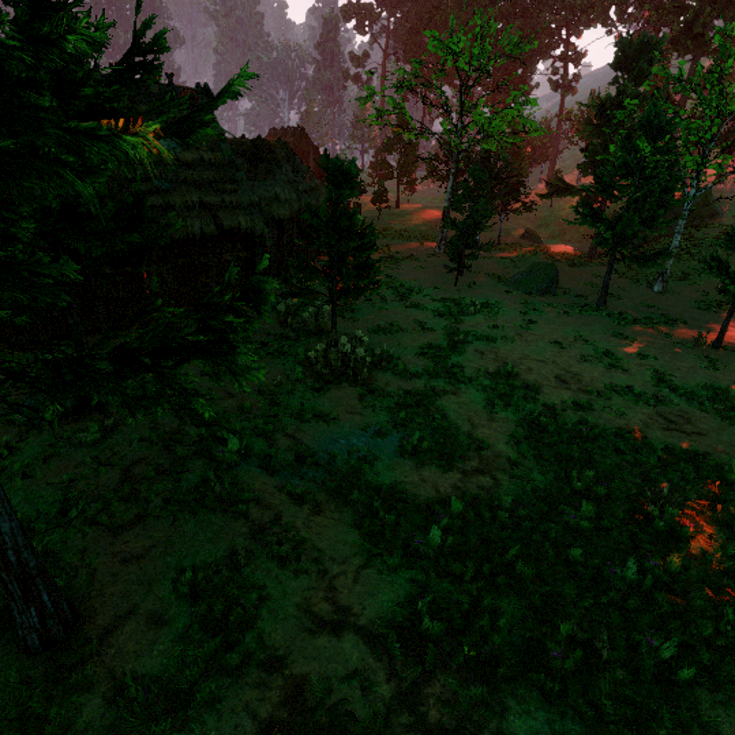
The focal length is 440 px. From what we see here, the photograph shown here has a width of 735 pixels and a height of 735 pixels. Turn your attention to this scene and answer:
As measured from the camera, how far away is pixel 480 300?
72.3 ft

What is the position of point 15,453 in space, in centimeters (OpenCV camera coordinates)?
(-692, 168, 852)

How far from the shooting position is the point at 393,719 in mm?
4593

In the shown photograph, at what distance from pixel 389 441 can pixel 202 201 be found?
37.0 feet

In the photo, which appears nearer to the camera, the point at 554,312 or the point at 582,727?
the point at 582,727

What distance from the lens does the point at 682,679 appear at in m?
4.95

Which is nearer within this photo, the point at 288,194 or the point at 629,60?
the point at 288,194

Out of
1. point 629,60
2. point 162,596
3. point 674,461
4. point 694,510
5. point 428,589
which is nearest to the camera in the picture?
point 162,596

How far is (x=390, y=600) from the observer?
5.78 m

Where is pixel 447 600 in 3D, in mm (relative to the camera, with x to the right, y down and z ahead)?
(1088, 3151, 5913)

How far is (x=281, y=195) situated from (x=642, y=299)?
19940 mm

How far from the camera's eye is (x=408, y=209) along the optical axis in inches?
1793

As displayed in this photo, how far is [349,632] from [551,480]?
19.4 ft

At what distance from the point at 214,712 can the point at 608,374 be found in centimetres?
1450

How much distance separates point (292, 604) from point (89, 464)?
5.01 meters

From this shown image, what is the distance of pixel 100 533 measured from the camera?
6529mm

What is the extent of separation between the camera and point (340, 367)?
44.4 feet

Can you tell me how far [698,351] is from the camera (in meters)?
17.3

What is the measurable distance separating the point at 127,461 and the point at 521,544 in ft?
24.1

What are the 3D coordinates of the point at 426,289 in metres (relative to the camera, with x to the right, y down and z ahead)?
(3.15, -4.20, 23.48)

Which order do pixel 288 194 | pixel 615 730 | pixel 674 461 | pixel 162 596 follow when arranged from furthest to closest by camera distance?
1. pixel 288 194
2. pixel 674 461
3. pixel 162 596
4. pixel 615 730

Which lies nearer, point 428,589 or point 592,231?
point 428,589

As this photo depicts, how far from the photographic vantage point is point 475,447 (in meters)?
10.3
